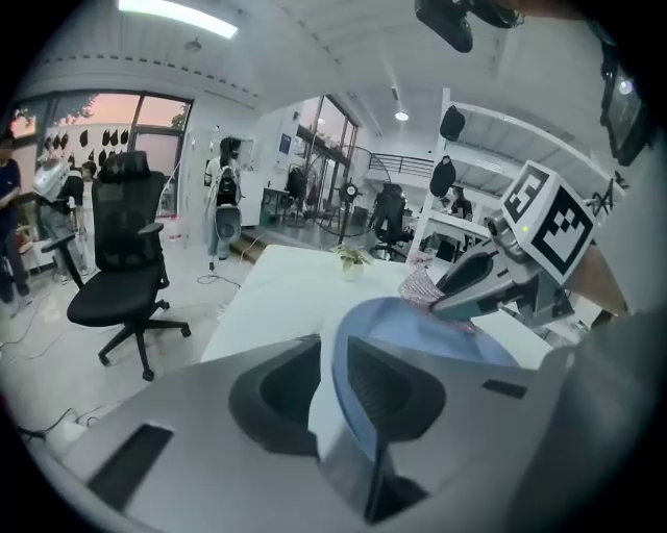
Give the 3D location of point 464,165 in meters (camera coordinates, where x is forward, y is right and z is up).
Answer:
(0.776, 0.893, 0.666)

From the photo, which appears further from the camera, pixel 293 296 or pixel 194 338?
pixel 194 338

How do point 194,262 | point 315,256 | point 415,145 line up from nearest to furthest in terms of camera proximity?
point 315,256 → point 194,262 → point 415,145

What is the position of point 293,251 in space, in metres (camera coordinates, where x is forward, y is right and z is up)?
(0.440, -0.112, 0.033)

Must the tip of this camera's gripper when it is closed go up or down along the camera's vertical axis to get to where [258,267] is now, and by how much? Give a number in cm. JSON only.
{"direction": "up", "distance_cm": 4.5}

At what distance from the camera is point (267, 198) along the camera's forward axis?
3132 mm

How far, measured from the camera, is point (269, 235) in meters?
2.70

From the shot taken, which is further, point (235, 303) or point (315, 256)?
point (315, 256)

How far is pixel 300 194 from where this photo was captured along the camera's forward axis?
3.77 m

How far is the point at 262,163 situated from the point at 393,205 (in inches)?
100.42

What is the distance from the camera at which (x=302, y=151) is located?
12.164ft

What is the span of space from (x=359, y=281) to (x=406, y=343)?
0.644 ft

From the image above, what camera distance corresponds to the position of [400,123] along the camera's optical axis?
3521mm

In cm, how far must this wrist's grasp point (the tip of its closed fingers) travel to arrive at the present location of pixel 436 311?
12.8

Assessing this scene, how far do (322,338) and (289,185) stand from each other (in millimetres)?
4215

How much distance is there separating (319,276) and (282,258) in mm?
113

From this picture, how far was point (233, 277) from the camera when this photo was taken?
5.219 feet

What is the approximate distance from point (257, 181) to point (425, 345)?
3391 mm

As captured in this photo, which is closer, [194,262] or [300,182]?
[194,262]

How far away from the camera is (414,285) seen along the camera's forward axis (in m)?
0.19

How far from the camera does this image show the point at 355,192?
1217mm

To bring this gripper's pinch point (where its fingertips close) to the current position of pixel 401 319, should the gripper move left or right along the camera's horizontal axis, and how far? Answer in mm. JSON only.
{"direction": "right", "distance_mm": 78}

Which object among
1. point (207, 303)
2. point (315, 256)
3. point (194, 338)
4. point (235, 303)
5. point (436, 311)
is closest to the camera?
point (436, 311)

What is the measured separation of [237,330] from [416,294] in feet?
0.72

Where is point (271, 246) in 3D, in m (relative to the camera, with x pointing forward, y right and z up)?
(0.443, -0.179, 0.049)

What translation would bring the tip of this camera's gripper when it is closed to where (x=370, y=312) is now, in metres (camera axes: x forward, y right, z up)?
(0.057, 0.034, -0.002)

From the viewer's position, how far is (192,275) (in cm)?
144.5
